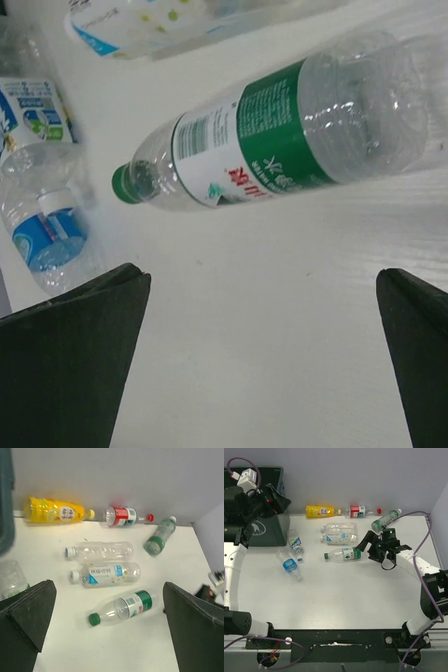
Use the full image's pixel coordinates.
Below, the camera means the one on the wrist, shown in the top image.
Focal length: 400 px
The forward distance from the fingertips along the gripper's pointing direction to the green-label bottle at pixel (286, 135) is 62 millimetres.
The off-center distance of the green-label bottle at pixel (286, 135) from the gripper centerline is 11 millimetres to the right.
